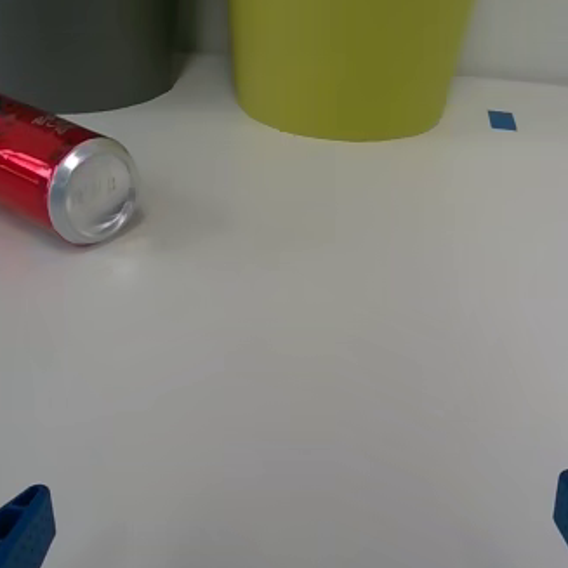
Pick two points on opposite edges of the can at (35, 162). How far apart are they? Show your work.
True span ≈ 4.9 cm
Endpoints: (11, 208), (59, 118)
Span in the image = √((59 - 11)² + (208 - 118)²) = 102 px
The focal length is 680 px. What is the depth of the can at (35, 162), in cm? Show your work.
Depth = focal length · true span / span in the image = 680 · 4.9 / 102 = 32.7 cm
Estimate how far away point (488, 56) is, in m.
0.584
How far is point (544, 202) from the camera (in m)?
0.401
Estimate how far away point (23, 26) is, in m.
0.429
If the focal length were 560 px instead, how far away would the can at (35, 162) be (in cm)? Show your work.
Depth = focal length · true span / span in the image = 560 · 4.9 / 102 = 26.9 cm
